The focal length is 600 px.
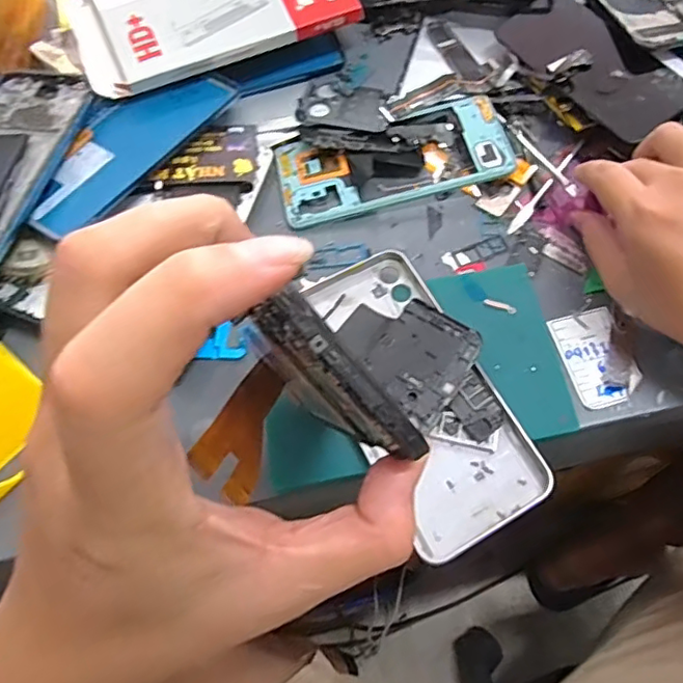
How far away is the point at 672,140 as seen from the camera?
0.313 m

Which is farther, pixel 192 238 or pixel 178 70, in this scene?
pixel 178 70

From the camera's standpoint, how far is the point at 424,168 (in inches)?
16.44

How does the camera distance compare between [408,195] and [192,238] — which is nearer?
[192,238]

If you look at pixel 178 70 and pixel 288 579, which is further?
pixel 178 70

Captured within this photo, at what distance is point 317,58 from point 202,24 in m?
0.085

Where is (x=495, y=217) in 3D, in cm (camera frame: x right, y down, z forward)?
(10.6, -8.5, 39.5)

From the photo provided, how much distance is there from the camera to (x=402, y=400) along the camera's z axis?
0.326 m

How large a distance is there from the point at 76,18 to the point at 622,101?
1.285ft

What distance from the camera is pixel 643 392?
33.6cm

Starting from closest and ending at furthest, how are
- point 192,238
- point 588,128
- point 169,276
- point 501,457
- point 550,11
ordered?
1. point 169,276
2. point 192,238
3. point 501,457
4. point 588,128
5. point 550,11

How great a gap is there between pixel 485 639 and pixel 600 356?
682 millimetres

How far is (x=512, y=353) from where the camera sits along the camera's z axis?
33.4 centimetres

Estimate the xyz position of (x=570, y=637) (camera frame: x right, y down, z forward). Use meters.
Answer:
(0.349, 0.444, 0.926)

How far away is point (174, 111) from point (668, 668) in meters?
0.572

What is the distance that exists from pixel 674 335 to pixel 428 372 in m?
0.137

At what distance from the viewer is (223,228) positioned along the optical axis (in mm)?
165

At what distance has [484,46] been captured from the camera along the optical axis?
1.446 ft

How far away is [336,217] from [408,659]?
763 mm

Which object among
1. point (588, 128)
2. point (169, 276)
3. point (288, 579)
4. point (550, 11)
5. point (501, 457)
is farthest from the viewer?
point (550, 11)

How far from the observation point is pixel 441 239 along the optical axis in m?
0.394

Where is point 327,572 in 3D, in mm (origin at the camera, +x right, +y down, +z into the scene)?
(-3, 68, 190)

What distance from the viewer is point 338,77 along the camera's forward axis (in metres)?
0.448
